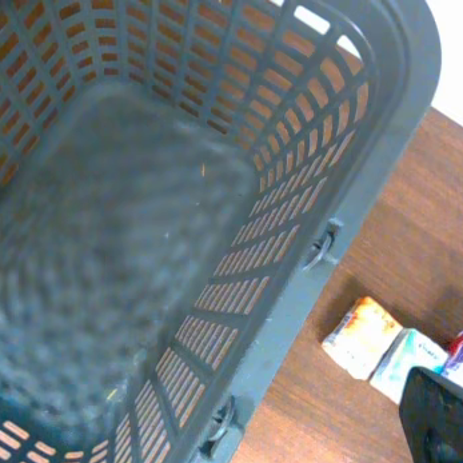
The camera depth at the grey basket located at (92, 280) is 456 millimeters.
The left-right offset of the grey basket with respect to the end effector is 103 millimeters to the left.
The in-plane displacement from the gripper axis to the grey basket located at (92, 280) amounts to 103 millimeters to the left and 166 millimeters down.
